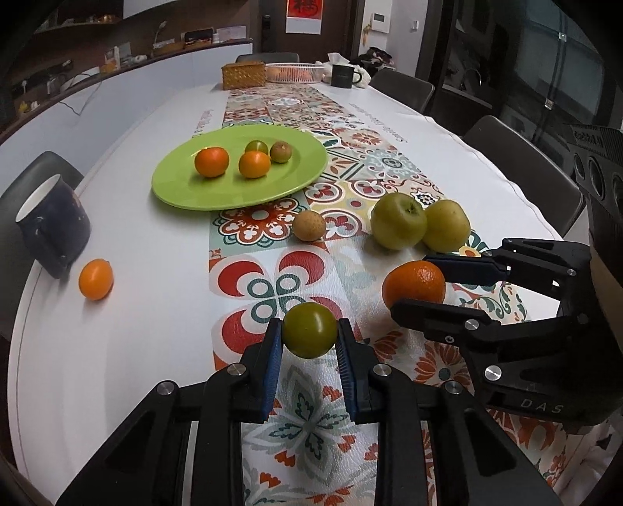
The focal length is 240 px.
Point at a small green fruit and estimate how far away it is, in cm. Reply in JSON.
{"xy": [309, 330], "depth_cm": 10.7}
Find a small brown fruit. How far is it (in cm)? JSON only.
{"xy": [309, 227], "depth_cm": 18.9}
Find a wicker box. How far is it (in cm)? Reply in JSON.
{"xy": [243, 75], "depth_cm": 62.9}
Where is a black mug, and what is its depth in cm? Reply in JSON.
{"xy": [343, 76], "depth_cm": 68.7}
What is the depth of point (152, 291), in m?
0.16
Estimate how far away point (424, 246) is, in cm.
21.0
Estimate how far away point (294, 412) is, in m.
0.12
